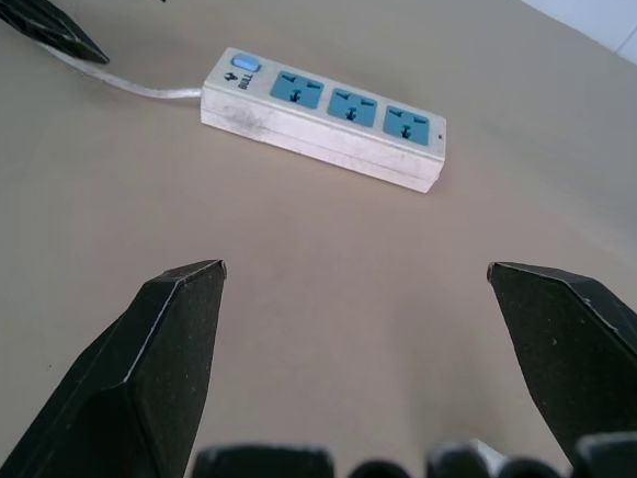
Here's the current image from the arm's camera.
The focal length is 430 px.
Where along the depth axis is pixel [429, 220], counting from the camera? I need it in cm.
33.0
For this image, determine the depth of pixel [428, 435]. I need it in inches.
9.2
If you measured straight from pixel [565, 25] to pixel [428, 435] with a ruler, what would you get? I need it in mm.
625
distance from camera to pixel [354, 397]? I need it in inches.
9.3
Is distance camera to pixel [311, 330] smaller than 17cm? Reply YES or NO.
NO.
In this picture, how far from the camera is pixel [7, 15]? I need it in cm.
26.7
